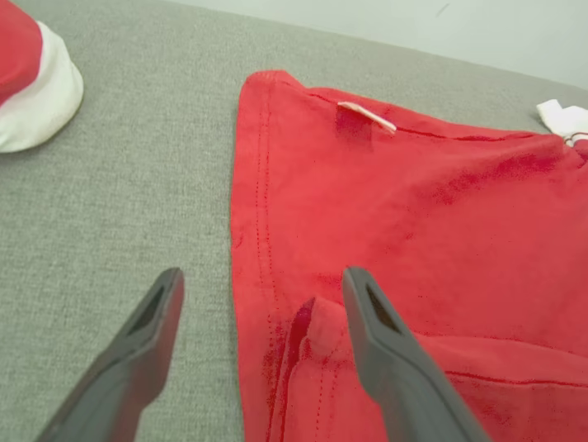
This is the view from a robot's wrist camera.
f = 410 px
(1) Point to any hem stitching. It may not be in the frame, in which case answer "null".
Solution: (259,201)
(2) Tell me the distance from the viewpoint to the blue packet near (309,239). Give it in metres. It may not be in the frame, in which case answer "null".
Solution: null
